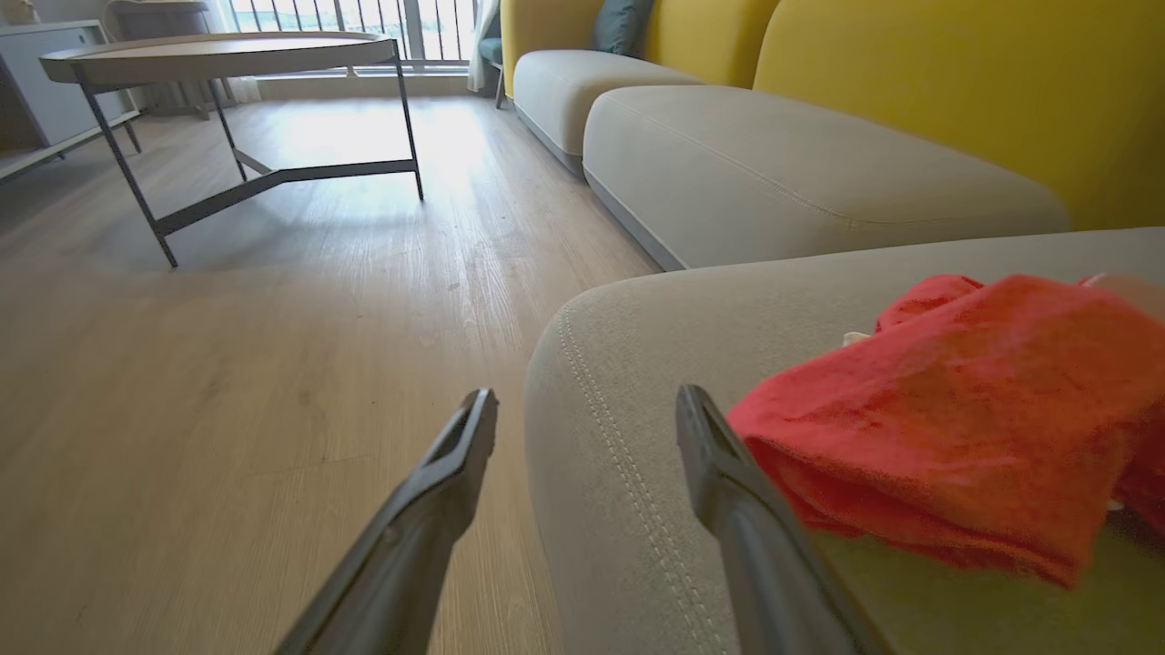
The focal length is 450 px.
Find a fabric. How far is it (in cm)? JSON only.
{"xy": [815, 183], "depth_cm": 62.7}
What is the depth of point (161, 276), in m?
1.042
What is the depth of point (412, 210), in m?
1.380
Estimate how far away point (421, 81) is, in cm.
285.6
